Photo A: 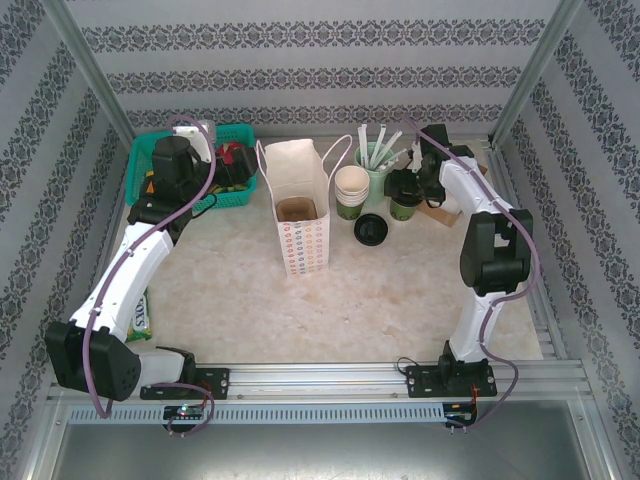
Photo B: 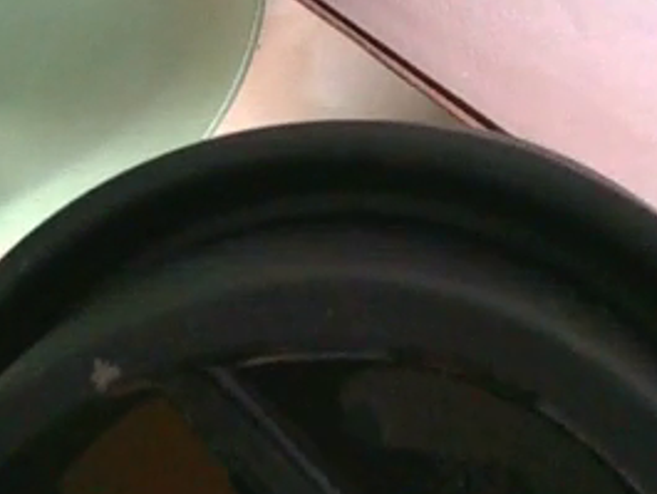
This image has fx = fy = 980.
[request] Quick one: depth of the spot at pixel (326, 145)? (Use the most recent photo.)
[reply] Estimated at 0.077 metres.
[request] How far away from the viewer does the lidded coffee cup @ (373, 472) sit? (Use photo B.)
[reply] About 0.067 metres.
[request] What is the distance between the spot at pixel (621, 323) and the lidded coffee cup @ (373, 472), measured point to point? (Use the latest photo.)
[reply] About 0.021 metres apart.
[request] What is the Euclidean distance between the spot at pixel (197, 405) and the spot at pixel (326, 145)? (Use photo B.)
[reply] Straight line: 0.023 metres.
